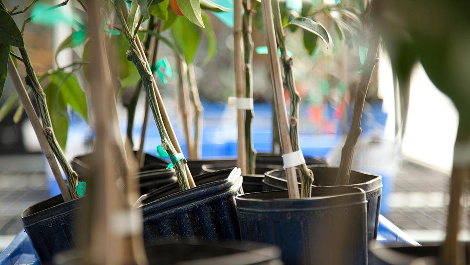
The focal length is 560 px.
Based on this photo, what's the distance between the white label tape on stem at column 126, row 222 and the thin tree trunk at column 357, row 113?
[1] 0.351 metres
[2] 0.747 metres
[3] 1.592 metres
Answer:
1
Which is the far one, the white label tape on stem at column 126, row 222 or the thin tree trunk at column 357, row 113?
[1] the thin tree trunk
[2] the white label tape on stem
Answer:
1
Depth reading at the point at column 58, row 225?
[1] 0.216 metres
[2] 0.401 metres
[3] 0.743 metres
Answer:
3
